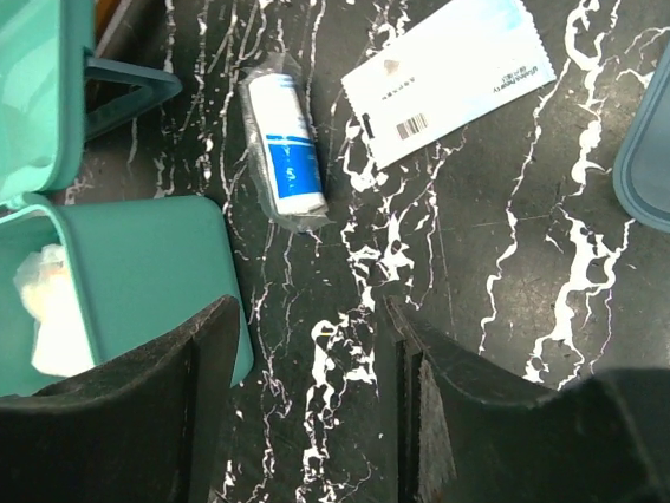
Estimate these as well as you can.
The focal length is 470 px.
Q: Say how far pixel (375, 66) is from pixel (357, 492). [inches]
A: Around 11.2 in.
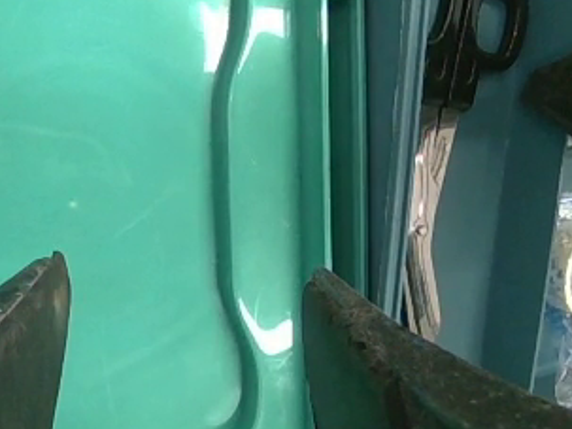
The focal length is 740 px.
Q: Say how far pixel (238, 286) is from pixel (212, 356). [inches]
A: Around 1.0 in.
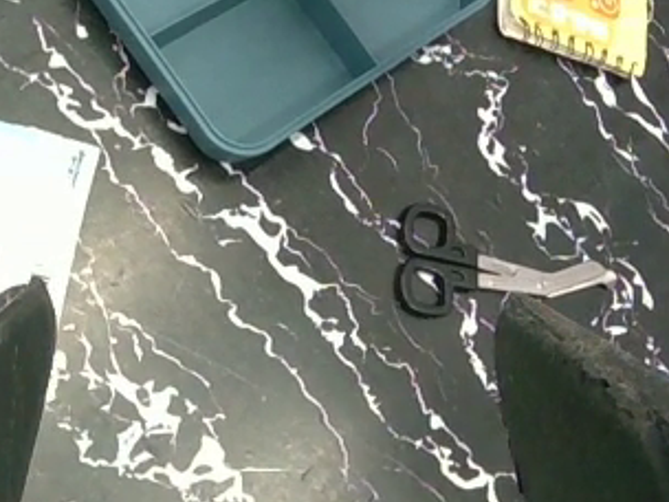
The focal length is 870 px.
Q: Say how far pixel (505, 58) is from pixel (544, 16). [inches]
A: Around 1.5 in.
